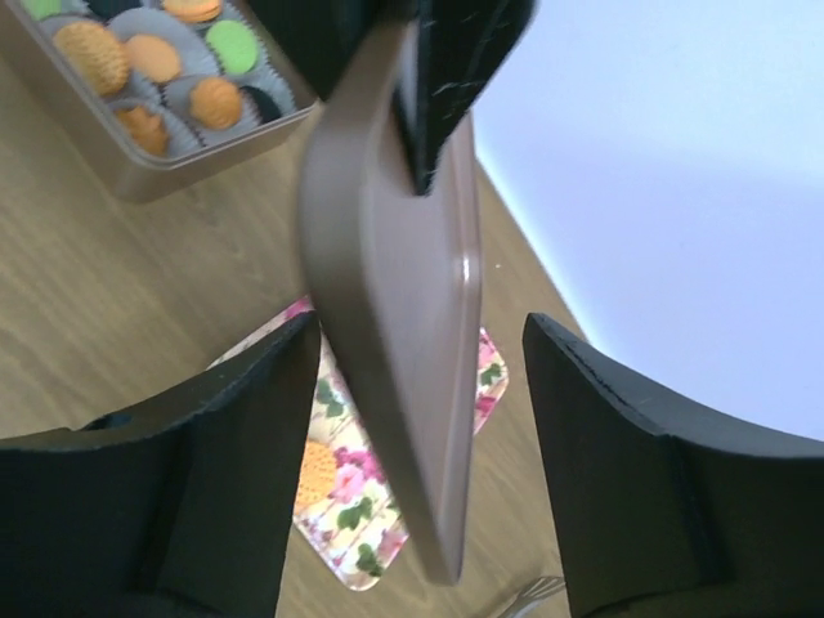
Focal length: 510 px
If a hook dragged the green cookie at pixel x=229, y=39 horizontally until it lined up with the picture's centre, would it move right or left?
right
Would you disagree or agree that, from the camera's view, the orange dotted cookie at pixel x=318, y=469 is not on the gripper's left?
disagree
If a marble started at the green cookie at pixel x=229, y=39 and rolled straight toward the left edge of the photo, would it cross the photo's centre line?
no
